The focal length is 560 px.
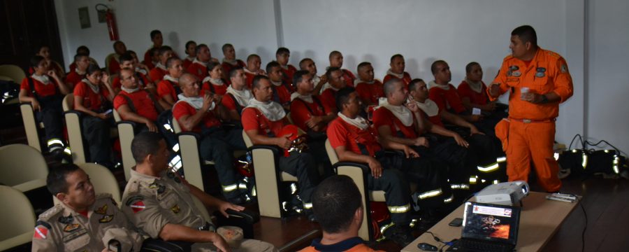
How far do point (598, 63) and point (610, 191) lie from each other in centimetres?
155

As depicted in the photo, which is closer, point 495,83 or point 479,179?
point 495,83

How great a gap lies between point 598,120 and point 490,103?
1.15 m

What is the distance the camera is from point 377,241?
410 cm

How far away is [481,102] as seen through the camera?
6.15m

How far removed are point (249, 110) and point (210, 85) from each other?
76.0 inches

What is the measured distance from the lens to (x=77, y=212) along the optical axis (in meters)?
2.63

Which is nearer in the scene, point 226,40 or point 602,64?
point 602,64

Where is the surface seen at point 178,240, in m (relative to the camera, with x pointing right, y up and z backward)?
(-0.67, -0.56, -2.76)

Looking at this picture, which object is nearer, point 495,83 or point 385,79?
point 495,83

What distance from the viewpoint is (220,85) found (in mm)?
6617

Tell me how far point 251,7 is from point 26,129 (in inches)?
144

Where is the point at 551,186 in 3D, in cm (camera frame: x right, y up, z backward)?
(184, -47, -436)

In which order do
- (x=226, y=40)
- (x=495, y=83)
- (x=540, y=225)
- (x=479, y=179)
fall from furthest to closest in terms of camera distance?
(x=226, y=40), (x=479, y=179), (x=495, y=83), (x=540, y=225)

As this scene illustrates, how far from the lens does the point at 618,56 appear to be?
580cm

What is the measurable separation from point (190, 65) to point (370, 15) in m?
2.88

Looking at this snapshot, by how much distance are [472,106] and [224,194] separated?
2.84 metres

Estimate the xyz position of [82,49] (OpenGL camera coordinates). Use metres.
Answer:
(-3.70, 1.22, -8.93)

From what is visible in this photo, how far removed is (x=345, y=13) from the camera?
7789 millimetres

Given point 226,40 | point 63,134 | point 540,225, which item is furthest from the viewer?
point 226,40

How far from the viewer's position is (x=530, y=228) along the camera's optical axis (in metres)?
2.87

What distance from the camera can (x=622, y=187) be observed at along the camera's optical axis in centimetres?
516

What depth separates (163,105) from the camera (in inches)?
245
